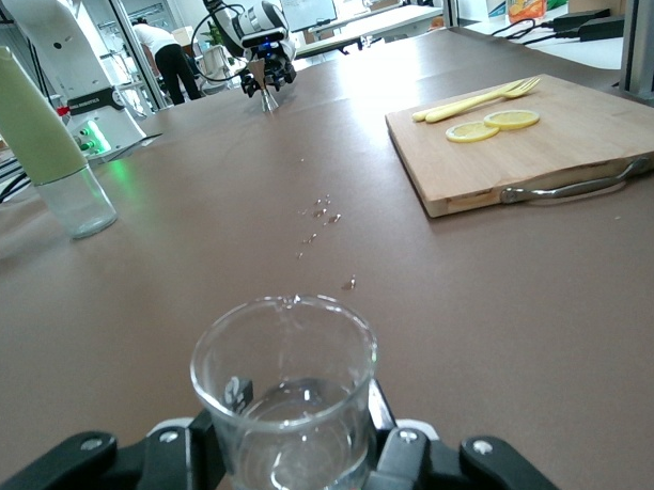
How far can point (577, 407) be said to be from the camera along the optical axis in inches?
7.12

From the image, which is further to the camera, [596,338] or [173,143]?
[173,143]

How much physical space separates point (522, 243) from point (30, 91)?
56.9 centimetres

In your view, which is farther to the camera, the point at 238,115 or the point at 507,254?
the point at 238,115

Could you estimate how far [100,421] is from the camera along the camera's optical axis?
255 millimetres

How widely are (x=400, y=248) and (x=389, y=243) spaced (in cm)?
1.3

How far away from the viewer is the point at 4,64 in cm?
48.0

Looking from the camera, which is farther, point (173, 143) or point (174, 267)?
point (173, 143)

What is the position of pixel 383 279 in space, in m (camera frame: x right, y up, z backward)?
(0.041, -0.025, -0.302)

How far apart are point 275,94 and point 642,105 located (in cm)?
97.8

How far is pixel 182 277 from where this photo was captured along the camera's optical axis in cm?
39.2

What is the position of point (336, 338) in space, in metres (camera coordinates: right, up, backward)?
(0.003, -0.034, -0.151)

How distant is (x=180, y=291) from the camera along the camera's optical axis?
368 mm

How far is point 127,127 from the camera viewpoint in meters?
1.037

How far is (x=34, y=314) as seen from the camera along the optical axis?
408 millimetres

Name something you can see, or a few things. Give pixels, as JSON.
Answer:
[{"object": "glass", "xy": [285, 402]}]

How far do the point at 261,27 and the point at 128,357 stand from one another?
967 millimetres

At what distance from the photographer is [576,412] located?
179mm
